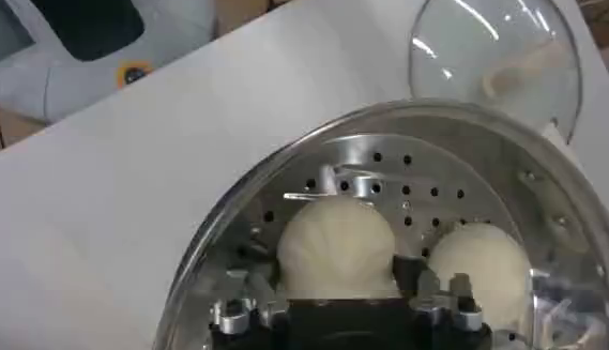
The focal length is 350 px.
Does the round baozi @ (337, 247) appear deeper in the image than the point at (43, 345)?
=> No
How far back is the point at (16, 67) relative to the point at (334, 187), as seen by the camera? [millimetres]
=> Roughly 531 millimetres
What's the distance from my viewpoint to the point at (301, 5)? [millimetres]
=> Roughly 409 millimetres
whats closer to the camera the point at (176, 49) or the point at (293, 43)
=> The point at (293, 43)
Give the depth of the point at (64, 313) relative to the camera. [millimetres]
=> Roughly 324 millimetres
